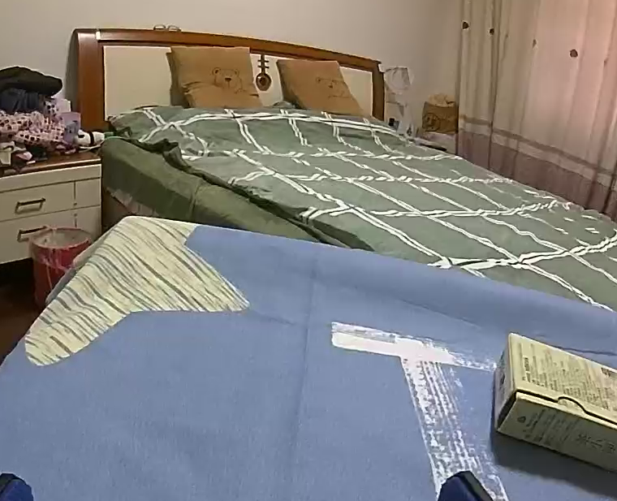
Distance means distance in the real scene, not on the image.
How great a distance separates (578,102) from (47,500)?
11.211 feet

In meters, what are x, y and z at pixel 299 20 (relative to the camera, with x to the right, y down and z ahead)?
(-0.009, -1.335, 2.683)

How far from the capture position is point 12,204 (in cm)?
161.7

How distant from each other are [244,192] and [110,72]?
116.8cm

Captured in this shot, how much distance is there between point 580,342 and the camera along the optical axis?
0.369m

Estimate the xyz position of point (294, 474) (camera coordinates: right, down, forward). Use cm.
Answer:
(-0.5, 9.9, 20.8)

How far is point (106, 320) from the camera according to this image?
29.8cm

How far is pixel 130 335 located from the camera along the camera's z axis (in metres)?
0.288

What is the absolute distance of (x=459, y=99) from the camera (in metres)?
3.444

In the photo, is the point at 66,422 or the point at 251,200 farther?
the point at 251,200

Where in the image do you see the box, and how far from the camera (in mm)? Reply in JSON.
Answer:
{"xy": [581, 409], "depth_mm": 244}

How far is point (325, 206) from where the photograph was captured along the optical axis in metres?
1.287

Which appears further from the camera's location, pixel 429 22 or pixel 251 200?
pixel 429 22

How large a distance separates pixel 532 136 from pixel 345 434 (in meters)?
3.327

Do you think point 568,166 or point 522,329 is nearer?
point 522,329

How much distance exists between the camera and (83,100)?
1997 millimetres

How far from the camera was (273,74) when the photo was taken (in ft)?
8.572

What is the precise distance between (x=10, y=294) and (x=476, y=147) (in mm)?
3035
